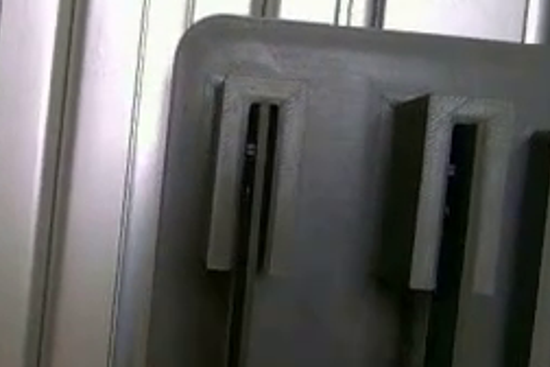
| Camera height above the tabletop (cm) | 18.1 |
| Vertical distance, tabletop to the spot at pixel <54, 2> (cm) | 0.0 |
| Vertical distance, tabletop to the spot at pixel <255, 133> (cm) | 1.7 |
